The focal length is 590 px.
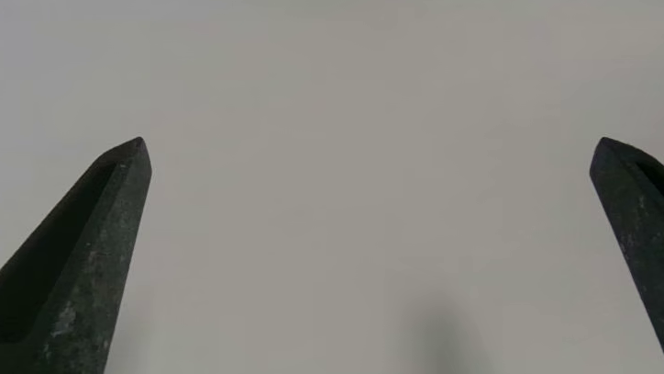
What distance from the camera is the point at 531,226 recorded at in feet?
0.707

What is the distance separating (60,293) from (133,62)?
28.9cm

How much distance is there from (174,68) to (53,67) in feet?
0.287

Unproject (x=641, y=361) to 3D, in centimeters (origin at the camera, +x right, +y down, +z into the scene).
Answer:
(9.2, 5.2, 17.8)

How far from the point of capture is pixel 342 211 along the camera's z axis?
9.36 inches

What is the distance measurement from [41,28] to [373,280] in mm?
313

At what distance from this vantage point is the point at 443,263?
8.39 inches

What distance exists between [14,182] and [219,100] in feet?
0.363

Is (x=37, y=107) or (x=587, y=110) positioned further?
(x=37, y=107)

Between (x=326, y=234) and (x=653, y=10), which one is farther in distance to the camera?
(x=653, y=10)

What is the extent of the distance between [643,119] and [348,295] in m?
0.137

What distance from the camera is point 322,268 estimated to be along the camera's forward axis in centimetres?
22.2

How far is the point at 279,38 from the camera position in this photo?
0.327 meters

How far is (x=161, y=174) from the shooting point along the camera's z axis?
10.79 inches

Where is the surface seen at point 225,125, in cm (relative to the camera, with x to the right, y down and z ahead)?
(-5.2, -3.0, 28.7)

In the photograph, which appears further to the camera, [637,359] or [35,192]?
[35,192]

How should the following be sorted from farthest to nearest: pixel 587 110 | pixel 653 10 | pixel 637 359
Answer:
pixel 653 10
pixel 587 110
pixel 637 359

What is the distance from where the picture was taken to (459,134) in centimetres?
25.2

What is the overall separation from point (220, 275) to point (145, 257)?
37mm

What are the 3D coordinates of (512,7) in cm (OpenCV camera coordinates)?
(9.2, -9.1, 30.1)

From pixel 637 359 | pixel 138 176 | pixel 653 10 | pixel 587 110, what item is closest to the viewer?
pixel 138 176

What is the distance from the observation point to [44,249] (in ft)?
0.284

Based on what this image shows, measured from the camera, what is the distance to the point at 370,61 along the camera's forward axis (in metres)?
0.296
